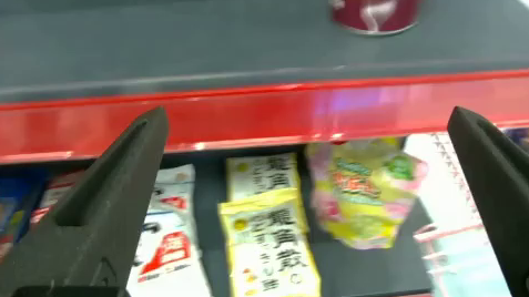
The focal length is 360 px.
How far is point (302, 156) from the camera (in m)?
0.686
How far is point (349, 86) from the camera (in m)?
0.225
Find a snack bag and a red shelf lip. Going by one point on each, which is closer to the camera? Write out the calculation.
Snack bag: at (271, 259), depth: about 54.0 cm
Red shelf lip: at (357, 109), depth: about 23.0 cm
Compare the depths: 23.0 < 54.0
Answer: red shelf lip
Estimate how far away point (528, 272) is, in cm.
8.1
